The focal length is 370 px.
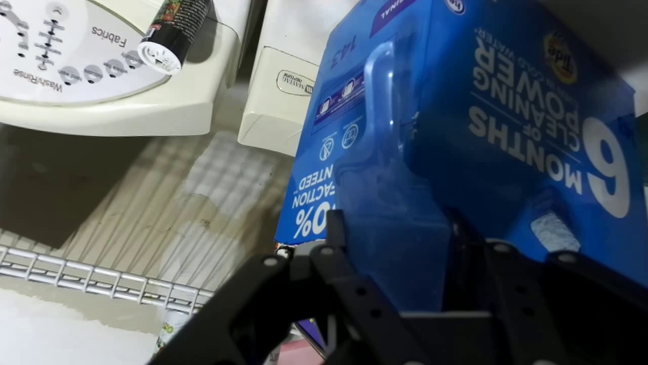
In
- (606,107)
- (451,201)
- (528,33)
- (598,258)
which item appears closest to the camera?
(451,201)

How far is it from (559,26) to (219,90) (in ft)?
1.162

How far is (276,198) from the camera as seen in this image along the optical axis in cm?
73.9

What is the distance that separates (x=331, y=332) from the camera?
0.350 ft

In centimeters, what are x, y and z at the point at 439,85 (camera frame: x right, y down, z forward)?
(7.0, -6.1, 22.9)

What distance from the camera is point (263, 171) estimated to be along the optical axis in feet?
2.476

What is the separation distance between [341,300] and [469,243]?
0.064m

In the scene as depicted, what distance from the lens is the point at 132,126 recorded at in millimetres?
448

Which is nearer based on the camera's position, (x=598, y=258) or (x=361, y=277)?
(x=361, y=277)

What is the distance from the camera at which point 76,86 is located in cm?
40.3

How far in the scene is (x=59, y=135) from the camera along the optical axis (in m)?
0.680

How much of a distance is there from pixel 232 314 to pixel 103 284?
0.337 metres

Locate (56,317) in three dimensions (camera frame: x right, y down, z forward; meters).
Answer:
(-0.435, 0.214, 0.600)

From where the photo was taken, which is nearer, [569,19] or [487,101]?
[487,101]

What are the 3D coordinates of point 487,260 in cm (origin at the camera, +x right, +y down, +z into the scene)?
(5.1, 2.4, 11.8)

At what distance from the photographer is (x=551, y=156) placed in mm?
268

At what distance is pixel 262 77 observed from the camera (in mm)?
435

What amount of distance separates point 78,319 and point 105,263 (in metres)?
0.092

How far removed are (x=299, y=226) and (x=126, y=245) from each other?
0.502 meters

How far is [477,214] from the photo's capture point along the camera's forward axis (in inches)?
8.66

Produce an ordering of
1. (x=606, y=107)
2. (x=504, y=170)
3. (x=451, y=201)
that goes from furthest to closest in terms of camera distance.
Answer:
(x=606, y=107) → (x=504, y=170) → (x=451, y=201)

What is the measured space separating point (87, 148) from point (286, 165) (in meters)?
0.370

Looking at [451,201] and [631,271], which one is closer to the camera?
[451,201]
